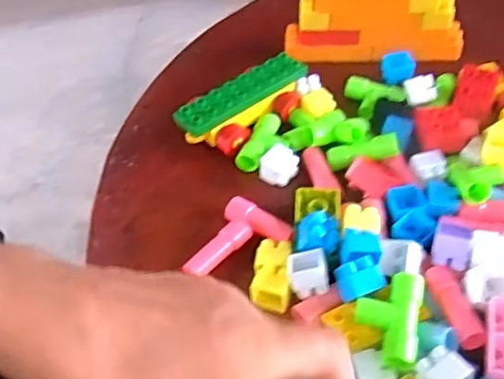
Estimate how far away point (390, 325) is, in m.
0.34
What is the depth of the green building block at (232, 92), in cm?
49.7
